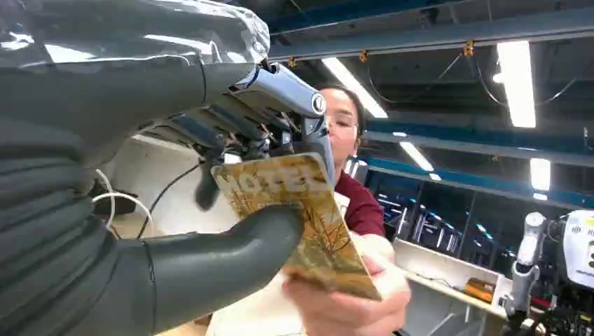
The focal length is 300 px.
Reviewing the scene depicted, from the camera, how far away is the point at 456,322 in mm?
2081

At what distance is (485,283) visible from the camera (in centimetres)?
228.1

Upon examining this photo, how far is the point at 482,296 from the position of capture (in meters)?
2.216

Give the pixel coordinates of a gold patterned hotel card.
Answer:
(309, 218)

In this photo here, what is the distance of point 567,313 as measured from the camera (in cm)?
133.0

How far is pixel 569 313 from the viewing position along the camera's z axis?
4.344 ft

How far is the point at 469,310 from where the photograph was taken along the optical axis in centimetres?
208.9
